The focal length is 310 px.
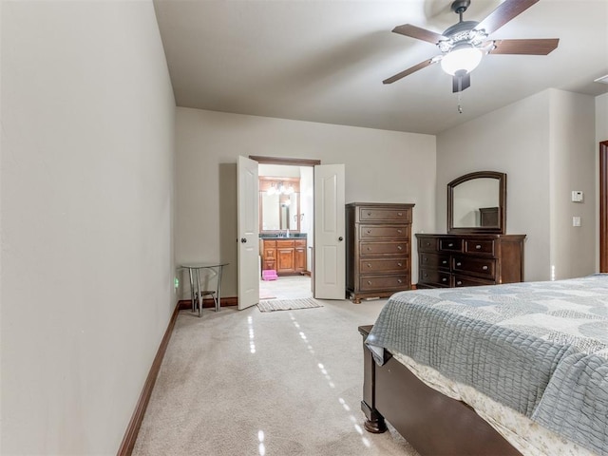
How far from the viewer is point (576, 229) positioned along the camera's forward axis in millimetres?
3604

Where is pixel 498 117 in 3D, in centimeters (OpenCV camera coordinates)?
(256, -146, 410)

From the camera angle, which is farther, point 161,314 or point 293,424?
point 161,314

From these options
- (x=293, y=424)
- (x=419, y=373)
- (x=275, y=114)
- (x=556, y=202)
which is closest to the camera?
(x=419, y=373)

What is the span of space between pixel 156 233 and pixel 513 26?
3.12 metres

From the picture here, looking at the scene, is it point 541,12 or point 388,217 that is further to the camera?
point 388,217

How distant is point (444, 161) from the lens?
202 inches

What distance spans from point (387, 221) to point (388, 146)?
137 centimetres

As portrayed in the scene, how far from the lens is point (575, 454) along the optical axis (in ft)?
2.43

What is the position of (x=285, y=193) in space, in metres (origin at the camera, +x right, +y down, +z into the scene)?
(-0.46, -0.85, 7.68)

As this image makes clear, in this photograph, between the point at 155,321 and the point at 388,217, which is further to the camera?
the point at 388,217

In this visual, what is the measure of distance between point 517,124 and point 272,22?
3263mm

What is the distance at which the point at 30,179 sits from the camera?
65cm

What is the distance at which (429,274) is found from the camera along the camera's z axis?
184 inches

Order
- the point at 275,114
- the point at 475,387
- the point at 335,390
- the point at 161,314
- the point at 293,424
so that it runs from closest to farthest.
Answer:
the point at 475,387 → the point at 293,424 → the point at 335,390 → the point at 161,314 → the point at 275,114

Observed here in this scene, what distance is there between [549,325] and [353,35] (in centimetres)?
243

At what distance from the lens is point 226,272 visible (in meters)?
4.26

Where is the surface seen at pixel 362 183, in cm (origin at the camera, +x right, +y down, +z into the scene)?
(93, -70, 495)

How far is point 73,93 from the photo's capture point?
877 millimetres

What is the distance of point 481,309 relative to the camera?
120 cm

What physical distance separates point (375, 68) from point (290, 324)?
2.77 m

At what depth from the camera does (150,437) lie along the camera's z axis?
1549mm

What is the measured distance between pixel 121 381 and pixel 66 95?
3.74 ft
